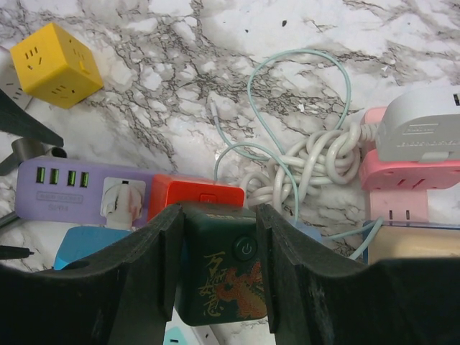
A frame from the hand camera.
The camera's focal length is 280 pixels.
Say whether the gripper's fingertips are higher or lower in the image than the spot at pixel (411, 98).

lower

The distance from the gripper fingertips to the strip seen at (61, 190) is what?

5.9 inches

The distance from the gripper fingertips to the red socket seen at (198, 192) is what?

1.8 inches

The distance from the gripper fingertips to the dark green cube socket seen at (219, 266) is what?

1.1 inches

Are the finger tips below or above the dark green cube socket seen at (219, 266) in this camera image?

above

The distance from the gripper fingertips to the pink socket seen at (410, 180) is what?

5.8 inches

